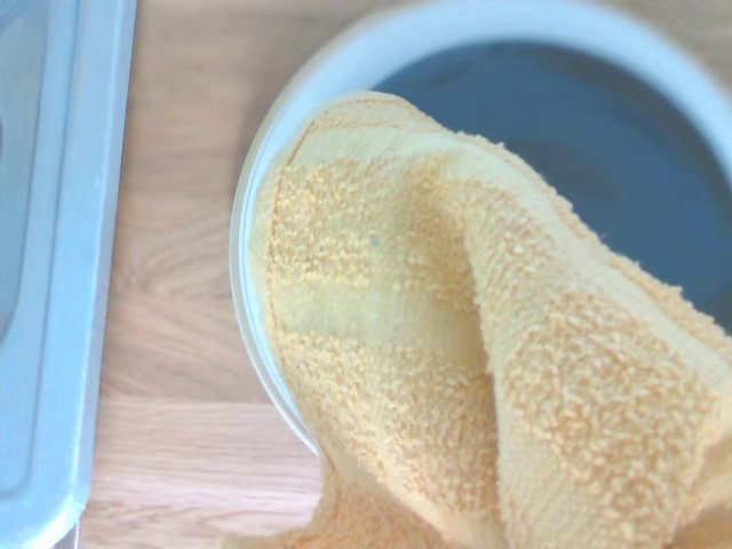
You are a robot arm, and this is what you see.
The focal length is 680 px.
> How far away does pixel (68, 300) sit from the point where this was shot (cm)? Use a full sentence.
Pixel (68, 300) is at a depth of 32.7 cm.
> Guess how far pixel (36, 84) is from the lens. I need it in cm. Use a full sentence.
Pixel (36, 84) appears at a camera distance of 33.3 cm.
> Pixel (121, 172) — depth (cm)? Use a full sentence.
From where the picture was taken, pixel (121, 172) is about 33.7 cm away.
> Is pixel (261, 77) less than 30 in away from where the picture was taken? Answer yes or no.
Yes
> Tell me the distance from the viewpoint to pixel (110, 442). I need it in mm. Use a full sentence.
Relative to the camera, pixel (110, 442) sits at a depth of 333 mm.
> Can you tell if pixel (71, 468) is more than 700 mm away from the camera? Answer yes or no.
No
